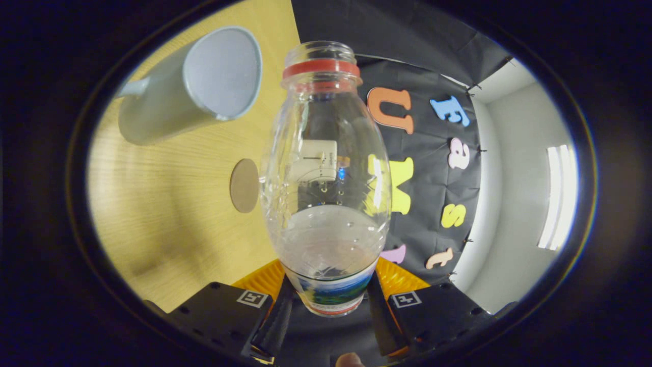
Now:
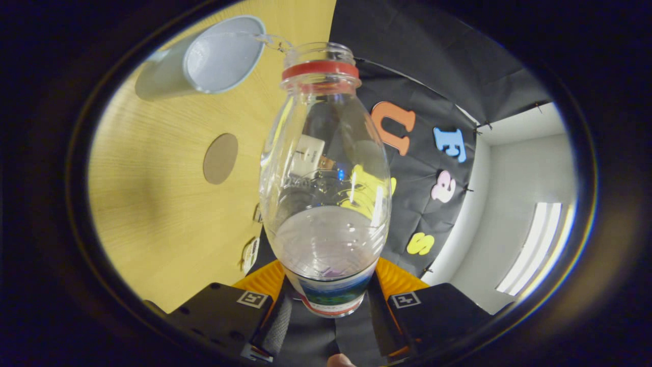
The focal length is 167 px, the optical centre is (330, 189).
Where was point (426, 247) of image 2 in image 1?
[460, 217]
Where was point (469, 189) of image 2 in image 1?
[483, 150]
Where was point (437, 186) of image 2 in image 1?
[452, 154]
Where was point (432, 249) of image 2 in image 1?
[466, 218]
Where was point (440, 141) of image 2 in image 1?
[440, 112]
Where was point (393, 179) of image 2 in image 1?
[408, 160]
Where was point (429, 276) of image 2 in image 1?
[470, 246]
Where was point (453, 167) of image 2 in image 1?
[460, 132]
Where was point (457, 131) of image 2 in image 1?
[452, 98]
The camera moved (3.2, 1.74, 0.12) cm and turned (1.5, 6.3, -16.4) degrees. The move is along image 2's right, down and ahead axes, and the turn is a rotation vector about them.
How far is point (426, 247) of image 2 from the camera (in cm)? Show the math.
Match in image 1: (460, 217)
Lens distortion: too large to triangulate
Depth by eye: about 112.0 cm
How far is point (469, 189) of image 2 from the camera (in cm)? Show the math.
Match in image 1: (483, 150)
Lens distortion: too large to triangulate
Depth by eye: about 115.5 cm
